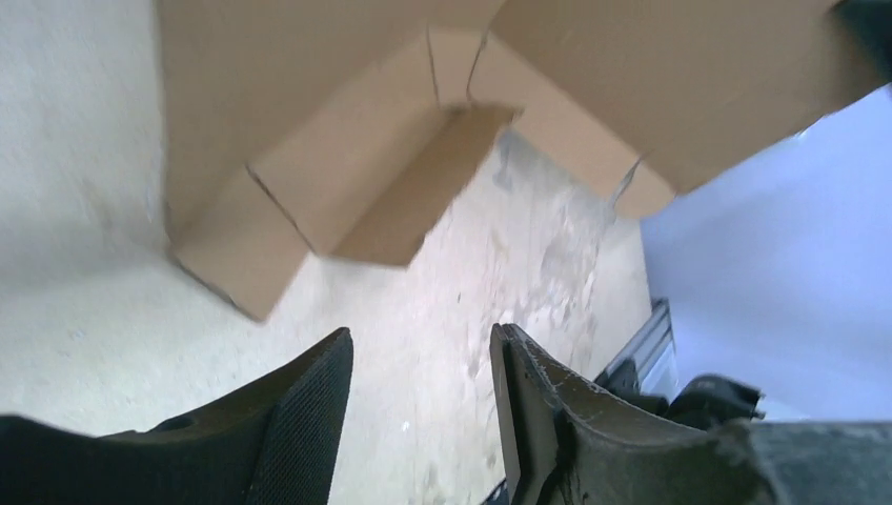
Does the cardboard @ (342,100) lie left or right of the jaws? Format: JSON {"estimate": "left"}
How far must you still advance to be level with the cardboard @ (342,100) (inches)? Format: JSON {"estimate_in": 6.9}
